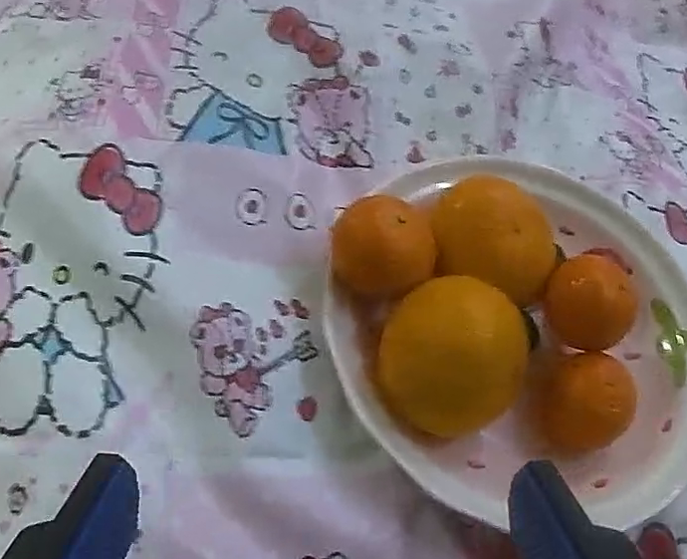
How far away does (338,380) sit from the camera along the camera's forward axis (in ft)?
0.809

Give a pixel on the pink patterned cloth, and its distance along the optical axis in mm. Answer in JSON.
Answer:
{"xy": [117, 88], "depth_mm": 280}

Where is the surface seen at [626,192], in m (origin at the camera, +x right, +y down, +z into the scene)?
(0.170, -0.053, 0.338)

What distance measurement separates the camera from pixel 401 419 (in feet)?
0.768

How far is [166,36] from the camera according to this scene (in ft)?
1.031

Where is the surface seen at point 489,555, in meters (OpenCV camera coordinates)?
(0.059, 0.109, 0.223)

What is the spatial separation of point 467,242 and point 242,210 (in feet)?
0.327

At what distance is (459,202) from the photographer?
262mm

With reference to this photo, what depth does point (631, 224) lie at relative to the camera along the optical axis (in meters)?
0.309

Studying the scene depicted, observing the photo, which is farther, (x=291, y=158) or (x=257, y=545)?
(x=291, y=158)

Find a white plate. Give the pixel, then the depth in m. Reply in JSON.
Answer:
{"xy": [665, 465], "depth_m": 0.235}

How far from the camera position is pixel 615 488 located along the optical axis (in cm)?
23.2

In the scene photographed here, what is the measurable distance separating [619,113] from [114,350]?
0.349m

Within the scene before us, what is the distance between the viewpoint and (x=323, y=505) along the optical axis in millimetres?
217

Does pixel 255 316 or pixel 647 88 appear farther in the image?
pixel 647 88

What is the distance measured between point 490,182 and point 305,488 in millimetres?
153

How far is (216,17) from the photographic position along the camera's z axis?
33.8 cm

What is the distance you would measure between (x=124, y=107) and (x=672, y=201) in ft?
1.054
